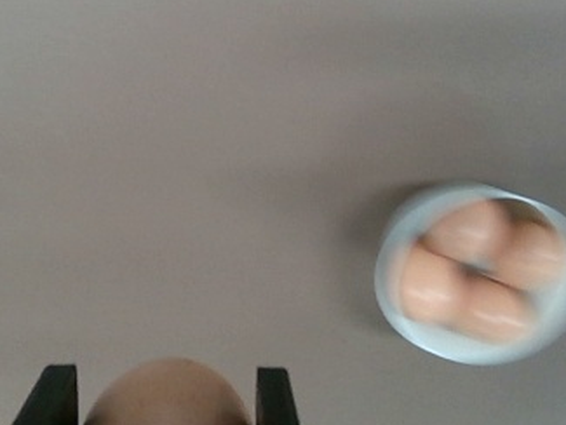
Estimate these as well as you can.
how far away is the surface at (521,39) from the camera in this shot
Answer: About 42.4 cm.
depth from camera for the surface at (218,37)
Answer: About 41.3 cm.
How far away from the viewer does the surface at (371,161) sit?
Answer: About 45.0 cm.
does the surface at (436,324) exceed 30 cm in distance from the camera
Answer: Yes.
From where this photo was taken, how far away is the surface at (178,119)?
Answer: About 43.3 cm.
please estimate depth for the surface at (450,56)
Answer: About 42.6 cm.
